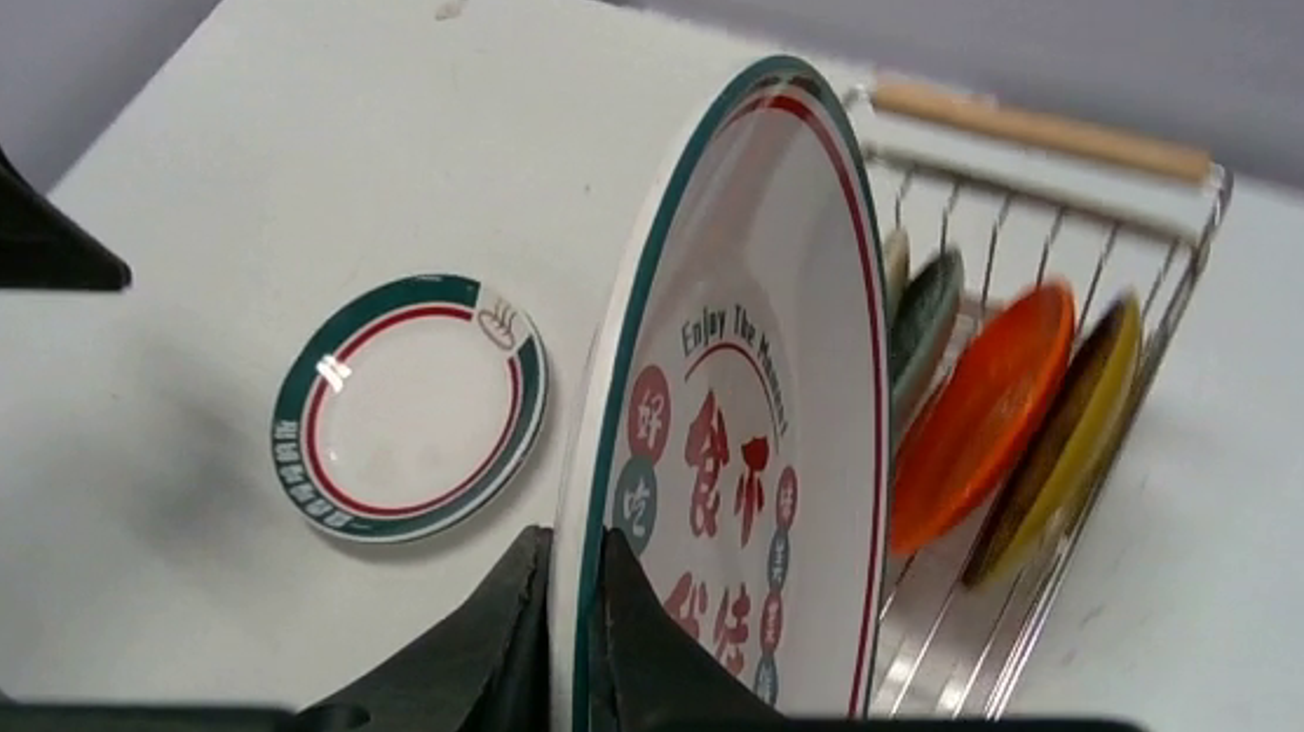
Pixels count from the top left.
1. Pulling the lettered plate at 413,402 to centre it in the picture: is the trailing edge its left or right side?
Left
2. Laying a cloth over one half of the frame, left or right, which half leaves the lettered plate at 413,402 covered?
Left
